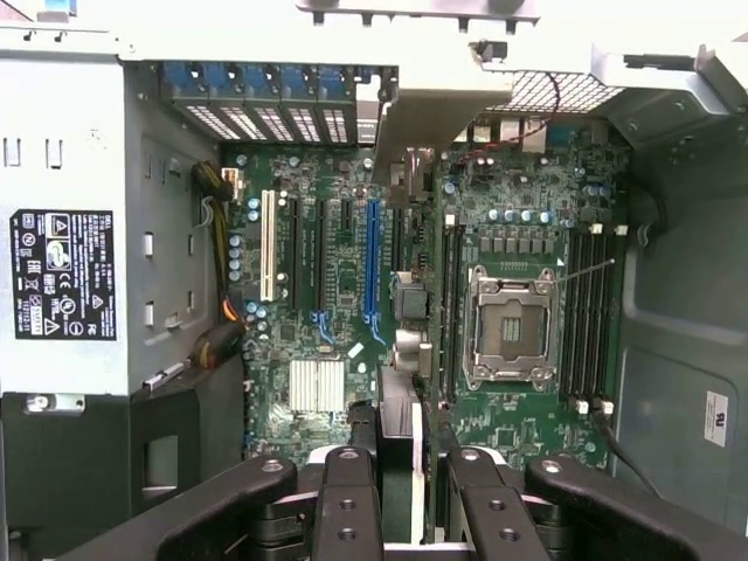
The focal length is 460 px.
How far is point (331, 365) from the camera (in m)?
0.373
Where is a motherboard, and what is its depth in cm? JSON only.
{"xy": [494, 268], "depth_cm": 37.3}
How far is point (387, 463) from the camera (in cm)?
11.8
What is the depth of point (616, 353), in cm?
38.1
